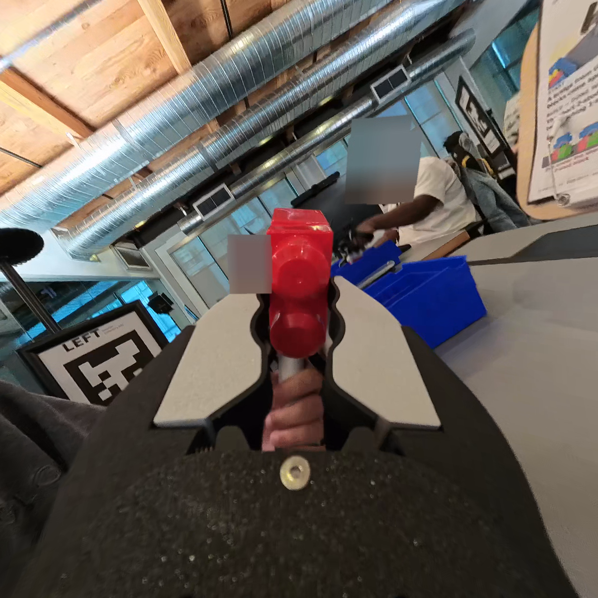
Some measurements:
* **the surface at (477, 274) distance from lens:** 22 in
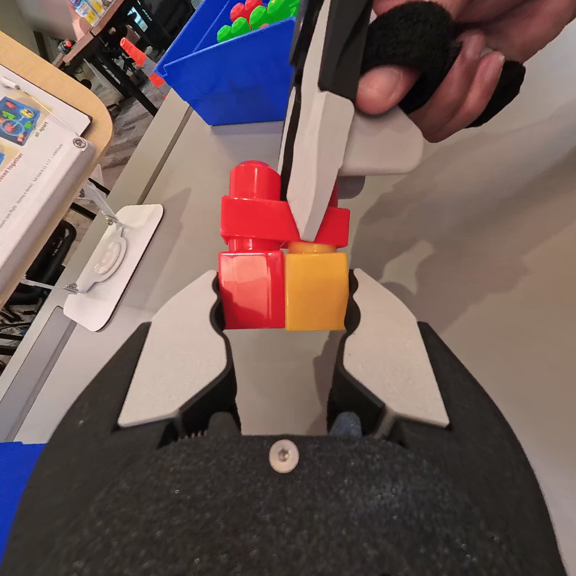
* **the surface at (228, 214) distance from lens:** 4 in
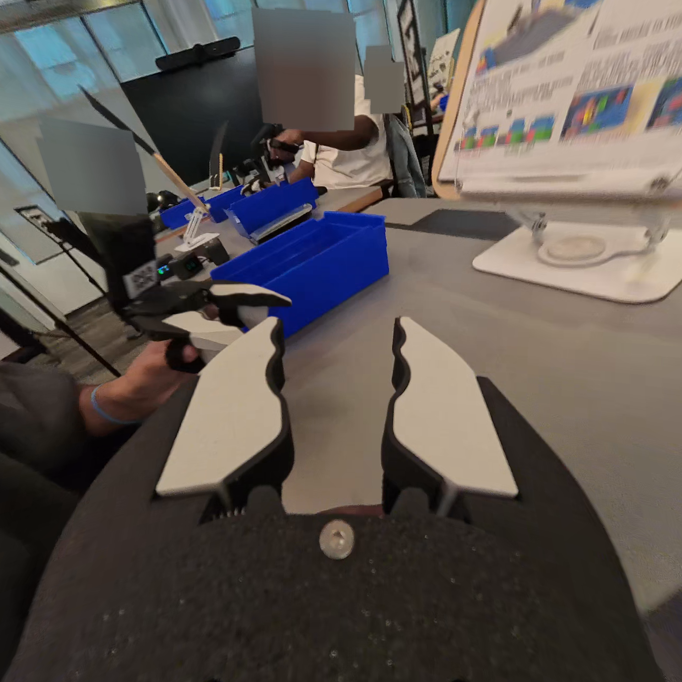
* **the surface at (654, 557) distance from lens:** 6 in
